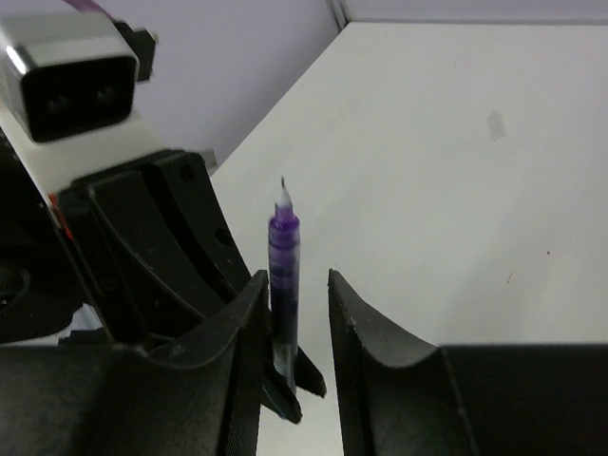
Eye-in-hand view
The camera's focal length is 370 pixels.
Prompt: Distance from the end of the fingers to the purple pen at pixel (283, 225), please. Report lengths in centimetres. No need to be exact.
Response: About 5 centimetres straight-line.

